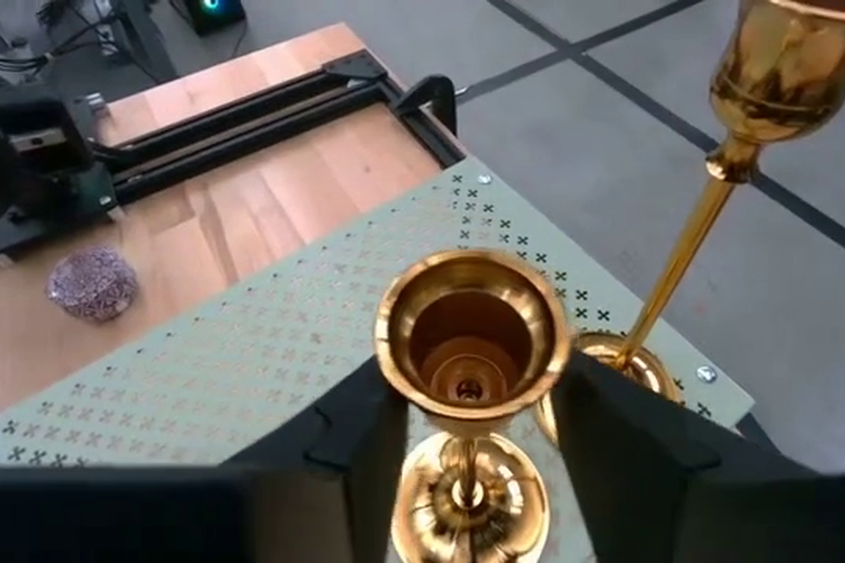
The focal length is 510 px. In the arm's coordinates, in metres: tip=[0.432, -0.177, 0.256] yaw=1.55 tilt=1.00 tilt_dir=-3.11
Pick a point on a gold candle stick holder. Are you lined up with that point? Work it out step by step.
Gold candle stick holder: pixel (803, 47)
Going straight down, the gripper lands at: (487, 365)
Gap right in the picture ≈ 0.053 m
Gap up in the picture ≈ 0.029 m
Picture right, in the arm's axes = (cos(yaw), sin(yaw)) = (cos(1.55), sin(1.55)) = (0.021, 1.000)
Picture up, in the arm's axes = (-sin(yaw), cos(yaw)) = (-1.000, 0.021)
Move = gap right · picture right + gap up · picture up = 0.053 · (0.021, 1.000) + 0.029 · (-1.000, 0.021) = (-0.028, 0.054) m
Target = tip + move = (0.432, -0.177) + (-0.028, 0.054) = (0.404, -0.123) m
Distance to move = √((-0.028)² + 0.054²) = 0.061 m
Lined up (within 0.02 m)? 0.061 ≥ 0.02, so no
